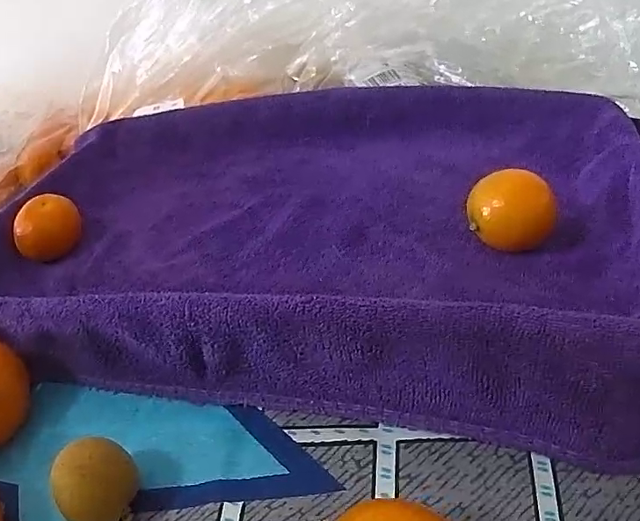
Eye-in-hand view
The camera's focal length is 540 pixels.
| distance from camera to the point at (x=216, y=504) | 13.9 cm |
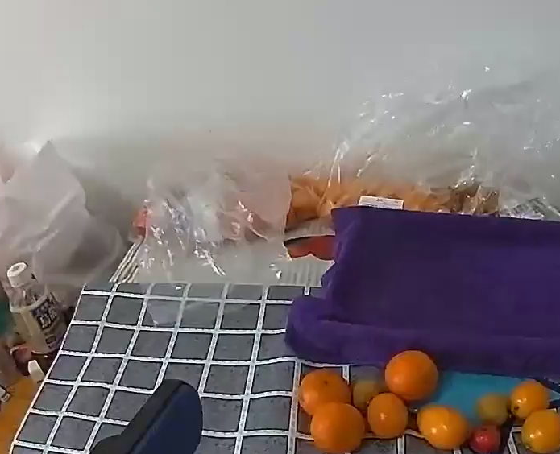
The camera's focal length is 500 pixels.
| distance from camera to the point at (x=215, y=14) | 63.0 cm |
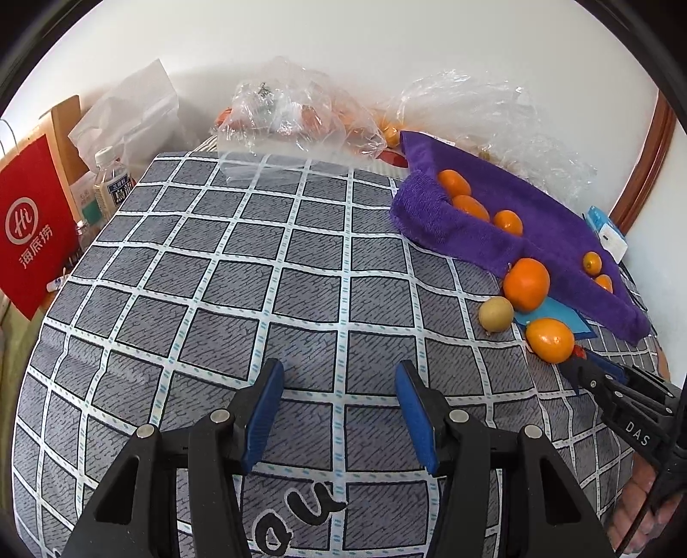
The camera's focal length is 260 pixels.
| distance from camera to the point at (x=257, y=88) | 23.8 cm |
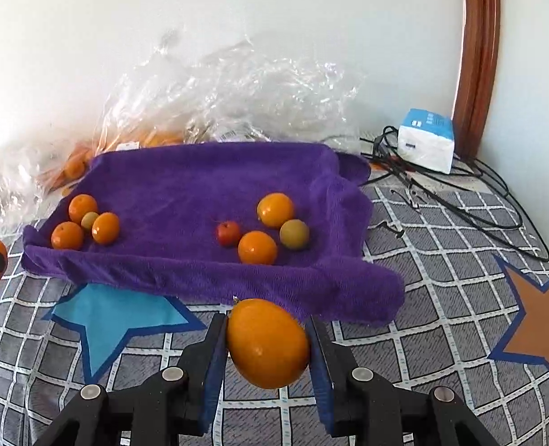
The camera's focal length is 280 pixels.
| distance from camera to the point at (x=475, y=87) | 39.6 cm |
